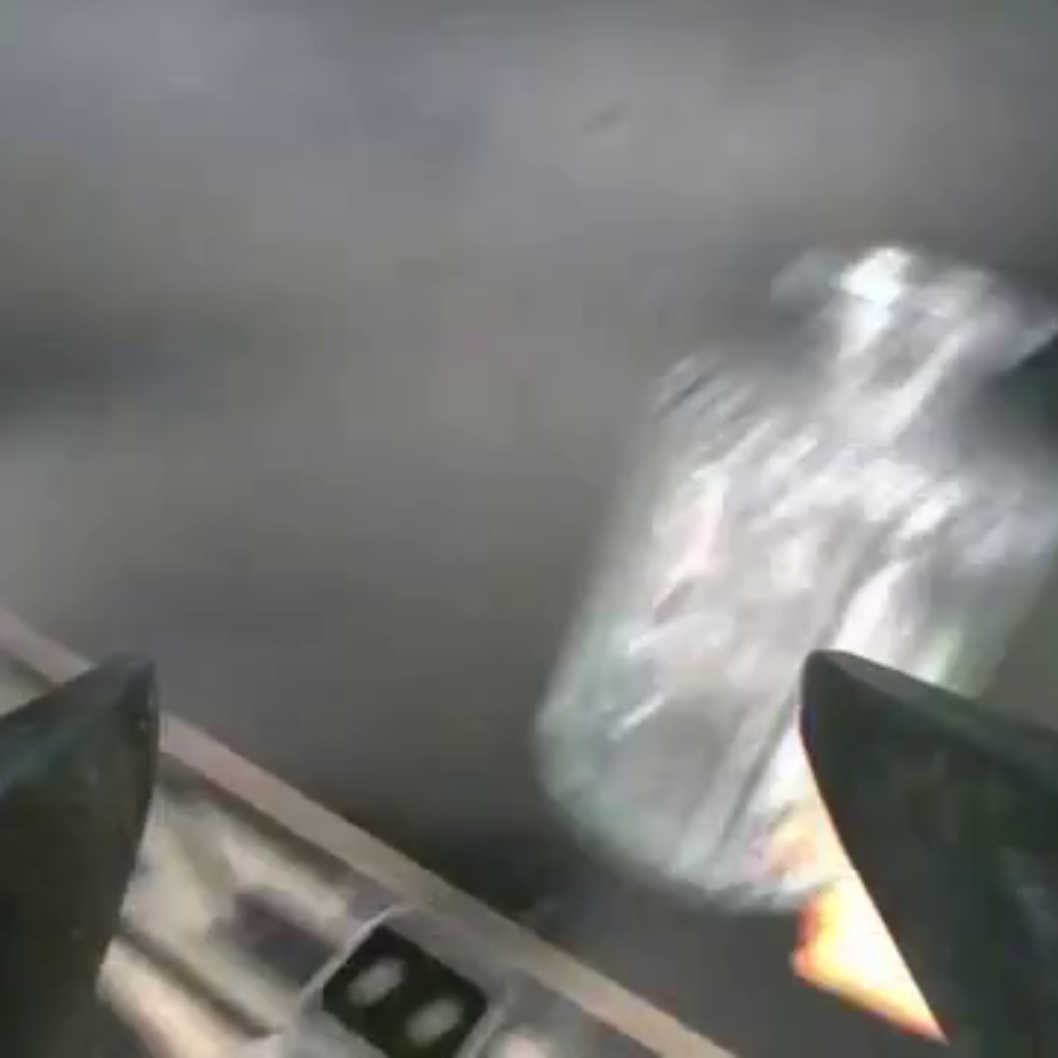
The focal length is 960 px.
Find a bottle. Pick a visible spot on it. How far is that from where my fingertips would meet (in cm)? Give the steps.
Where the fingertips would meet: at (505, 693), depth ≈ 10.9 cm
Bottle: at (847, 509), depth ≈ 17.3 cm
Forward = object depth - fingertip depth = 17.3 - 10.9 = 6.4 cm
Right of the fingertips ≈ 6.9 cm
Down from the fingertips ≈ -2.2 cm
Distance = sqrt(forward^2 + right^2 + down^2) = sqrt(6.4^2 + 6.9^2 + (-2.2)^2) = 9.7 cm
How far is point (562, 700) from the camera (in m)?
0.23
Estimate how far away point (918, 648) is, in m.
0.17
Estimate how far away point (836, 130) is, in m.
0.16
